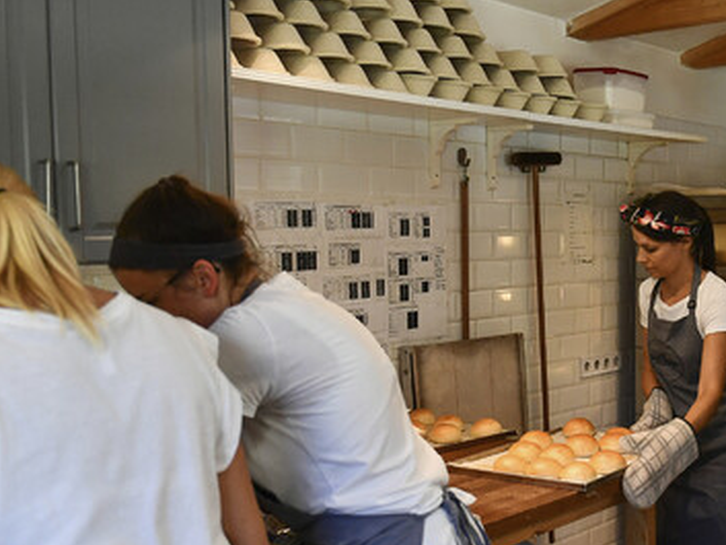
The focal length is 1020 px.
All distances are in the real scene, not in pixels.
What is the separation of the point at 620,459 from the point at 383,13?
1686 millimetres

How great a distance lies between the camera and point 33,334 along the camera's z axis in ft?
4.81

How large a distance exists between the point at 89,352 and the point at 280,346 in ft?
1.78

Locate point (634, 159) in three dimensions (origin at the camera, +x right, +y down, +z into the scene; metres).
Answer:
(1.33, -0.56, 4.90)

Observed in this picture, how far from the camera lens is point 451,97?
3637mm

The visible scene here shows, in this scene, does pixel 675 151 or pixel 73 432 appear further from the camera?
pixel 675 151

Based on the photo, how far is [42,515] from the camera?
4.71ft

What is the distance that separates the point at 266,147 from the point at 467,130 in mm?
1037

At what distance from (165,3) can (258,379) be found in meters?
1.14

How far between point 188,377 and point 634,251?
3727 millimetres

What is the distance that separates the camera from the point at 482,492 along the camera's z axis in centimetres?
288

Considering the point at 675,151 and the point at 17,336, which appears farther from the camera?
the point at 675,151

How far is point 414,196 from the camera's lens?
3981 millimetres

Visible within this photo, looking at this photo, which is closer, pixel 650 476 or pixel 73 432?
pixel 73 432

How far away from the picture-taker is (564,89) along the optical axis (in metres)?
4.17

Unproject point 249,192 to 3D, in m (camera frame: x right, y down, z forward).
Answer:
(-0.36, -0.26, 3.45)

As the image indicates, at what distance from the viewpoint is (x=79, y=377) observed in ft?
4.85

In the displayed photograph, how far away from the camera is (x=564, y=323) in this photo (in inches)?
182

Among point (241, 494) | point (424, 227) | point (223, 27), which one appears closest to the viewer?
point (241, 494)

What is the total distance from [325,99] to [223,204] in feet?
4.89

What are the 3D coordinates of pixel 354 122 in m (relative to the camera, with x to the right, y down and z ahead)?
(-0.02, -0.54, 3.75)

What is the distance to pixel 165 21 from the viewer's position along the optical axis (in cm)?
268

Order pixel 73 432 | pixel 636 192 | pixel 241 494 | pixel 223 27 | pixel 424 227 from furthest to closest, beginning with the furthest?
pixel 636 192 > pixel 424 227 > pixel 223 27 > pixel 241 494 > pixel 73 432
